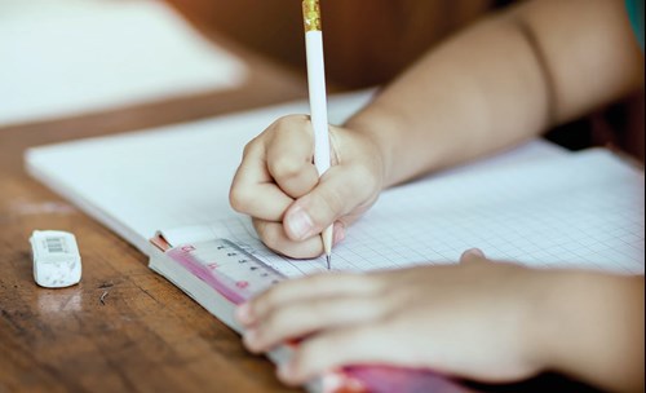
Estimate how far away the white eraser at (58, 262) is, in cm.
86.8
